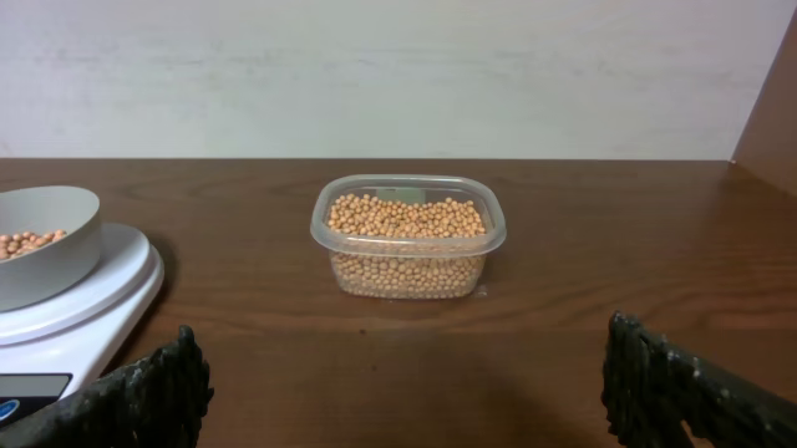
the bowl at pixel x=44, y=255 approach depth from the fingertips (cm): 16.3
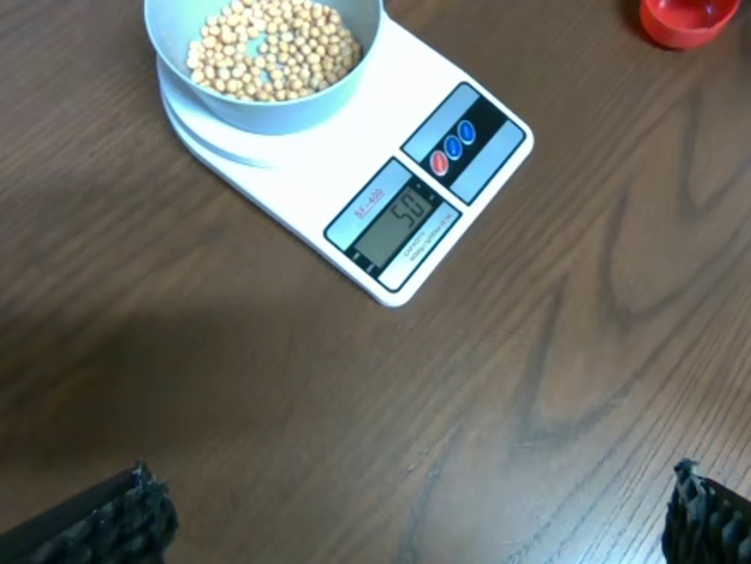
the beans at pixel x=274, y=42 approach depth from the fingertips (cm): 28.8
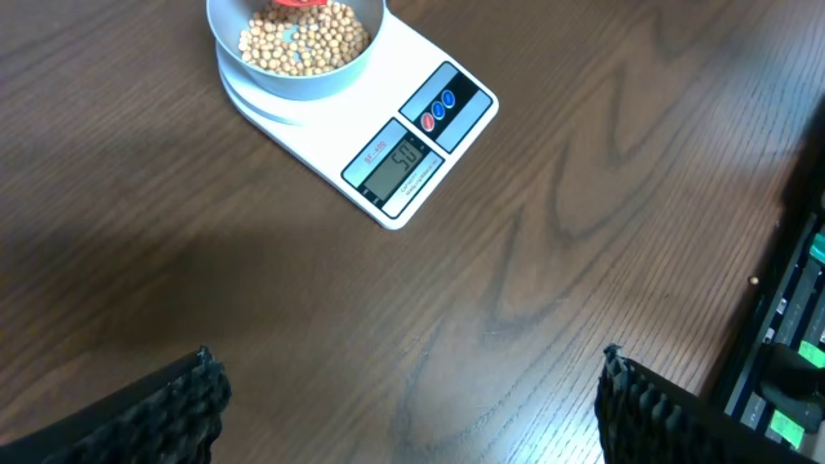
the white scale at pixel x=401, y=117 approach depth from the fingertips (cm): 27.7
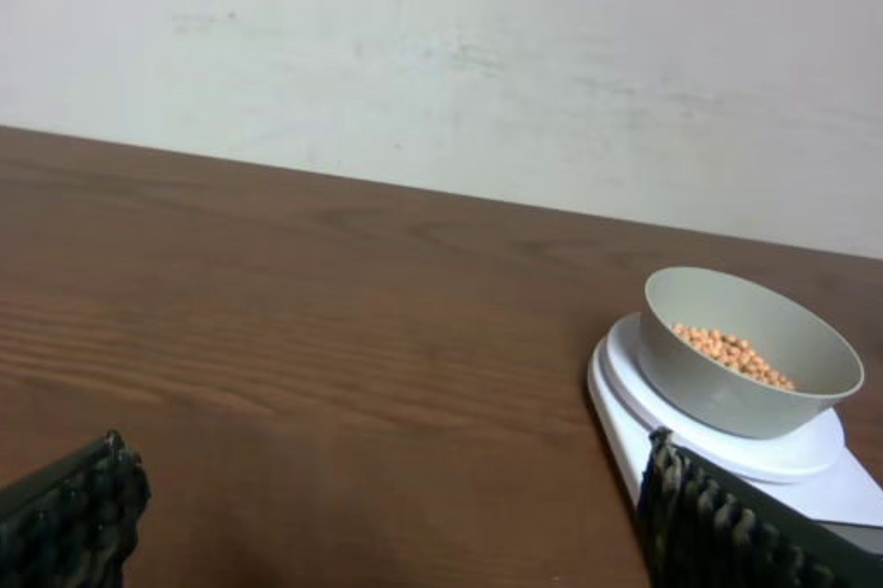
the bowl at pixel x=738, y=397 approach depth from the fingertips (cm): 16.0
